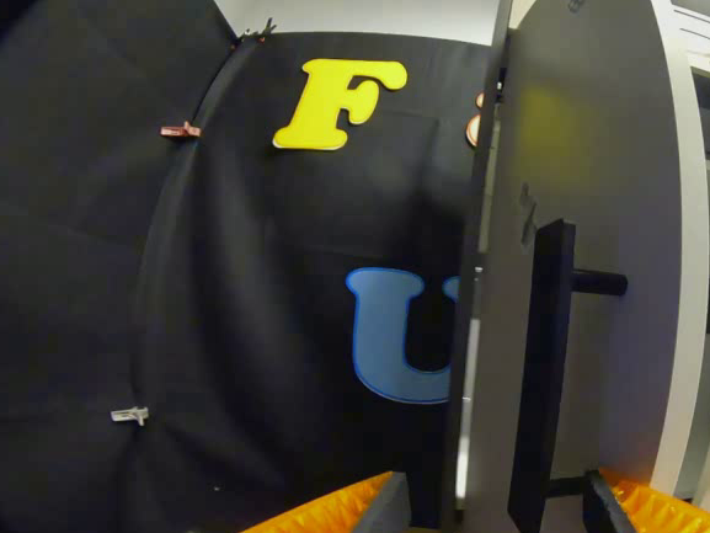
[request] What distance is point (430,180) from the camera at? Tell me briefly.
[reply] It's 0.889 m away.
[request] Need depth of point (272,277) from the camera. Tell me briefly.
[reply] The camera is 0.907 m from point (272,277).
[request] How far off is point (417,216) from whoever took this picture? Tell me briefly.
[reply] Its depth is about 0.883 m.
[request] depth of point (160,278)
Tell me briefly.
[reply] Around 0.923 m.
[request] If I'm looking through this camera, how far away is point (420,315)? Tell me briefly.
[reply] Point (420,315) sits about 0.859 m away.
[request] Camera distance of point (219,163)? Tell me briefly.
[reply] It's 0.947 m away.
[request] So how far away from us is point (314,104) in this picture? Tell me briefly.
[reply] 0.947 m, roughly.
